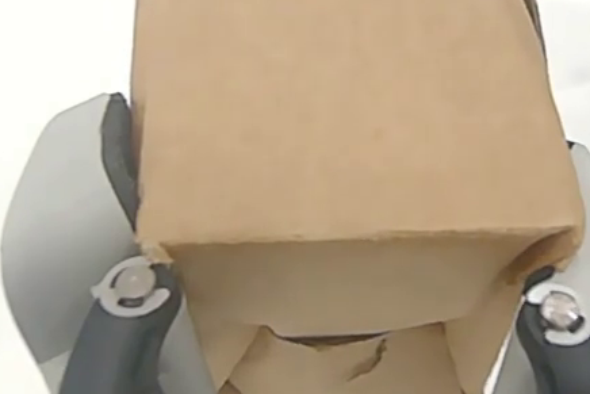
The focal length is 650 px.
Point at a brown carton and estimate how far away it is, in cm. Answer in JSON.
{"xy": [359, 182], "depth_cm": 10.0}
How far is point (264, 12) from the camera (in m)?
0.121
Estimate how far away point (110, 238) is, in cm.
9.7
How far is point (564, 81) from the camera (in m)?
0.527
